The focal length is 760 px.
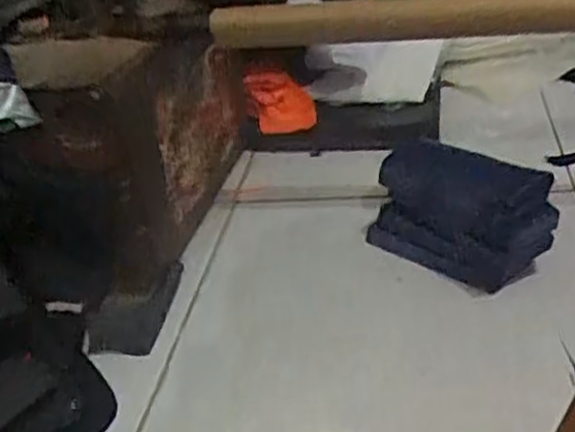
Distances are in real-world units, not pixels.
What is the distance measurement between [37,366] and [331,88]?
0.664 m

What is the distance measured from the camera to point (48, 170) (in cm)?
68.2

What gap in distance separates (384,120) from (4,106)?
580 millimetres

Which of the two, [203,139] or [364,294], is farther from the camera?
[203,139]

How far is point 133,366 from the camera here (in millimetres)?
683

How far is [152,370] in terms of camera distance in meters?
0.684

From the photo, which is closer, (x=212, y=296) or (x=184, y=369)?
(x=184, y=369)

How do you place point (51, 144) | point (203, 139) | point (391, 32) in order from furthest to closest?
point (203, 139)
point (391, 32)
point (51, 144)

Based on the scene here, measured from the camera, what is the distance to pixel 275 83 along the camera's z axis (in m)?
1.060

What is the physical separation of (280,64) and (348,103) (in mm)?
128

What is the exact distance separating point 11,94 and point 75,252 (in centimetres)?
16.9

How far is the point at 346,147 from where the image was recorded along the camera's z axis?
1.032m

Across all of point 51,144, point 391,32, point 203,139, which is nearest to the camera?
point 51,144

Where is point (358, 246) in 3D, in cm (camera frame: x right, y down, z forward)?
(7.7, 3.3, 82.0)

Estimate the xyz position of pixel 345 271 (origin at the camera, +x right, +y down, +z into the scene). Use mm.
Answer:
(60, 58, 790)

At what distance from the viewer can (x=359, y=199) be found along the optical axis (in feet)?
2.974

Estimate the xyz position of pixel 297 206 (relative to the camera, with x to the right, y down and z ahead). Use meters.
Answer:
(0.012, -0.012, 0.912)

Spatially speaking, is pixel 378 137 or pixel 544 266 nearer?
pixel 544 266

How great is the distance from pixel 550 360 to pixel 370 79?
0.528 m

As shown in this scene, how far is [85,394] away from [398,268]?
335mm

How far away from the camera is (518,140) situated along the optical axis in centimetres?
119.4

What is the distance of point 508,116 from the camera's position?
116.5cm

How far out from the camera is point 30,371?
543 mm
